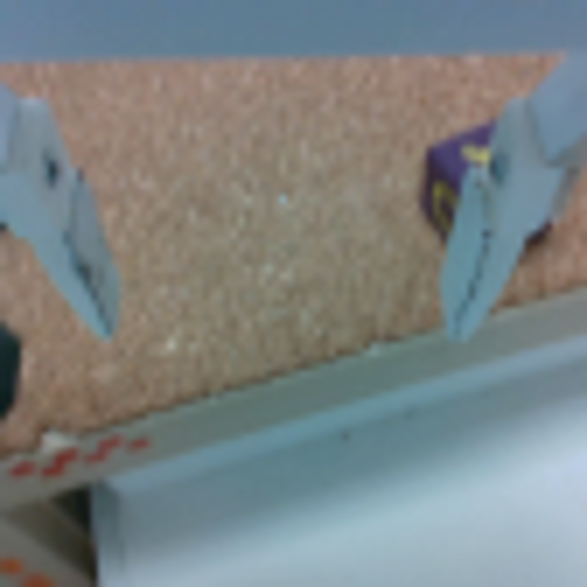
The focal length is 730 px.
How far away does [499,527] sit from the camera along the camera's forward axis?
0.326 metres

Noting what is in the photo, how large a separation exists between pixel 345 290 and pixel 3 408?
127mm

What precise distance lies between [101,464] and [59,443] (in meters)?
0.023

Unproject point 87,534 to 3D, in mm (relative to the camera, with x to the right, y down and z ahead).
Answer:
(-109, 124, 381)

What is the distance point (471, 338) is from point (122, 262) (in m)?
0.138

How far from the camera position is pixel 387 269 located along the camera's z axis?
27.6cm

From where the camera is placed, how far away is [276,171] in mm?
308

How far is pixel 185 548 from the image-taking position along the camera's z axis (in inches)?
13.17

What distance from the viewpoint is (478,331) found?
269mm

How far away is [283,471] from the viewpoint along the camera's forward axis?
34.9 cm

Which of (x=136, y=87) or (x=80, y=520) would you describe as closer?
(x=136, y=87)

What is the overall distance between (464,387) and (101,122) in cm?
21.1

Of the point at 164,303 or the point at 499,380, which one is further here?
the point at 499,380

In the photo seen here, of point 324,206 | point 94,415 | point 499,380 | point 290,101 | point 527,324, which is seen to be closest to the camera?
point 94,415

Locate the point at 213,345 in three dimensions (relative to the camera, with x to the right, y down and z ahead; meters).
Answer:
(-0.032, 0.019, 0.265)

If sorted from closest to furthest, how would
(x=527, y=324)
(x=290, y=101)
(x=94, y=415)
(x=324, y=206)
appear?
(x=94, y=415) < (x=527, y=324) < (x=324, y=206) < (x=290, y=101)

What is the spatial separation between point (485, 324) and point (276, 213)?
9.3 centimetres

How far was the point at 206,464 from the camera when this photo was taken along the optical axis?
346mm

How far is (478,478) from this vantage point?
13.33 inches

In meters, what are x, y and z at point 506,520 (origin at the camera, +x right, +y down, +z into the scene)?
(0.091, 0.100, 0.328)

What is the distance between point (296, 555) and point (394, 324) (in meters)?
0.129

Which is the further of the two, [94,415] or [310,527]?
[310,527]

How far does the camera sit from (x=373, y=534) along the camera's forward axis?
12.98 inches
